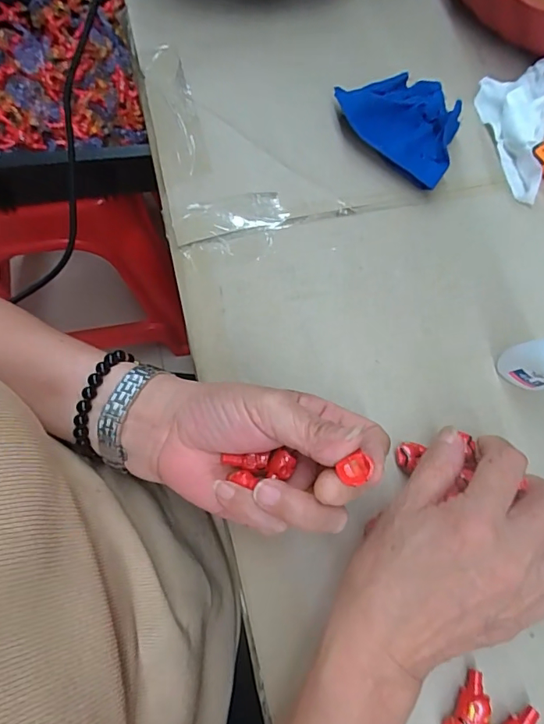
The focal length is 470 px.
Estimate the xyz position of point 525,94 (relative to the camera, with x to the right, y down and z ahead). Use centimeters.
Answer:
(20.2, -21.1, 35.5)

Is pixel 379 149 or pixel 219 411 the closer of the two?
pixel 219 411

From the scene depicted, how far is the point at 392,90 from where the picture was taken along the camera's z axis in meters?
0.354

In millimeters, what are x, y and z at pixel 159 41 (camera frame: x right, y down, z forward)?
(-88, -257, 389)

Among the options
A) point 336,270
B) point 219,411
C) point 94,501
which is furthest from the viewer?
point 336,270

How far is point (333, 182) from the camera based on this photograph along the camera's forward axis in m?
0.341

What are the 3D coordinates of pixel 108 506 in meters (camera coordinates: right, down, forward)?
(-0.091, 0.083, 0.274)

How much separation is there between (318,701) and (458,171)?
356mm

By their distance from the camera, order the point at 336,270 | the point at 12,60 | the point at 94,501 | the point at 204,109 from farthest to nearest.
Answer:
the point at 12,60, the point at 204,109, the point at 336,270, the point at 94,501

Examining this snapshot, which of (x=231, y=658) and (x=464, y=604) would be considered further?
(x=231, y=658)

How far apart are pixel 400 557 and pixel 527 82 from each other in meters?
0.384

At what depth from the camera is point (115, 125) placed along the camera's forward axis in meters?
0.603

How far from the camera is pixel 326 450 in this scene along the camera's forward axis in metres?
0.214

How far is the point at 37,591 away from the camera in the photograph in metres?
0.198

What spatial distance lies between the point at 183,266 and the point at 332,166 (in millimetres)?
134

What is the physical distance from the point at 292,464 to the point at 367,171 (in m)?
0.227

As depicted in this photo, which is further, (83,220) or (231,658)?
(83,220)

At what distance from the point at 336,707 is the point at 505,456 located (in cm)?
14.2

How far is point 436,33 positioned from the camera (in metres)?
0.440

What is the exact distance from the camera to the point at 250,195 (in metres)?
0.338

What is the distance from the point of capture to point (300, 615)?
0.887 feet

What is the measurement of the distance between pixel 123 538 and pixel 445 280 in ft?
0.856

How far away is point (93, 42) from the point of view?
61.1cm
